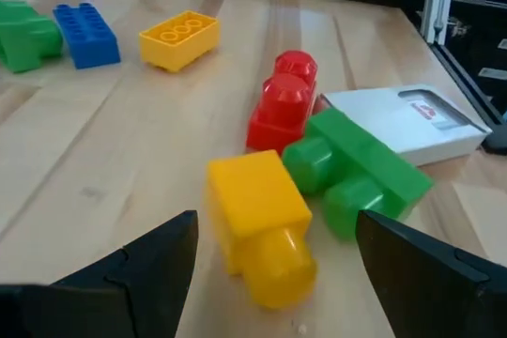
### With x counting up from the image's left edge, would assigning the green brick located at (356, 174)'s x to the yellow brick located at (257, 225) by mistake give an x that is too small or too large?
too large

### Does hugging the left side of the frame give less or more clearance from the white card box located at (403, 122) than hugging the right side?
more

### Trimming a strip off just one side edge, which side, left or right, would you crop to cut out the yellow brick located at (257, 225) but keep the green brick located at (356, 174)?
left

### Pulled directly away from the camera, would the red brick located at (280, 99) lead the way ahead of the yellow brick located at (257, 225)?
yes

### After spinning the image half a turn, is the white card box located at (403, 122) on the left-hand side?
yes

